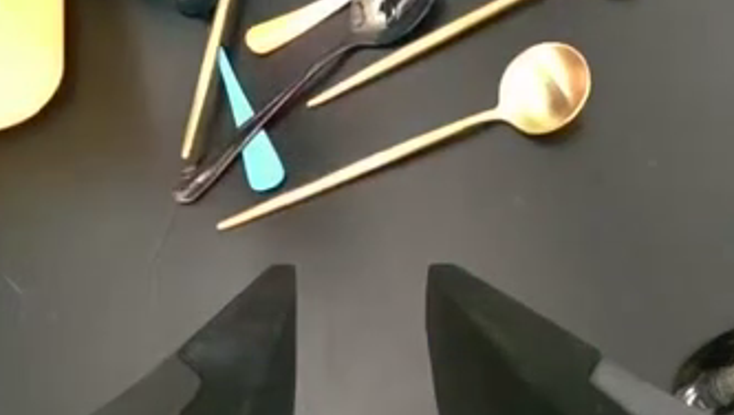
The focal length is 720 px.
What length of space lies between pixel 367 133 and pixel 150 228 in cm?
11.4

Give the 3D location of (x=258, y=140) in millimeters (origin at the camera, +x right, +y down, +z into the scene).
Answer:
(-53, -33, 342)

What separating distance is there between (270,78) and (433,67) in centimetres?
8.2

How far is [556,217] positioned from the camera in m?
0.302

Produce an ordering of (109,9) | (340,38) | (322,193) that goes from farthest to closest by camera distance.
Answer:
(109,9)
(340,38)
(322,193)

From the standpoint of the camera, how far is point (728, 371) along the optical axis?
26.8 cm

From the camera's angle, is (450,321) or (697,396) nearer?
(450,321)

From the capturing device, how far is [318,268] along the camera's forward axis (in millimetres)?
315

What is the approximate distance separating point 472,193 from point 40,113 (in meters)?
0.241

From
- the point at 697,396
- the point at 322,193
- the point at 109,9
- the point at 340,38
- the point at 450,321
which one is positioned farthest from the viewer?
the point at 109,9

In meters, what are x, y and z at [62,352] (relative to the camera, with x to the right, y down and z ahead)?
(-0.143, 0.068, 0.325)

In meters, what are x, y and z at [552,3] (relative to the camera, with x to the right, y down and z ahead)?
(0.085, -0.096, 0.338)

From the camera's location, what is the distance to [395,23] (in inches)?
13.57

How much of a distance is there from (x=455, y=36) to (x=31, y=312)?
0.245m

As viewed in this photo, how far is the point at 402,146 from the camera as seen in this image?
1.065 ft

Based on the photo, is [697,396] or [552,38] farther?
[552,38]

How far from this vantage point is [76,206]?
353 millimetres

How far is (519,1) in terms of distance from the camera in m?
0.342

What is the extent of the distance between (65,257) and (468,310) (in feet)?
0.991

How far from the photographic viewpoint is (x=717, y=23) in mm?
319

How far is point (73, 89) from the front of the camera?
0.382 m

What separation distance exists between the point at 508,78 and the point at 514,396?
0.844 ft

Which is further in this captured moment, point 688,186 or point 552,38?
point 552,38
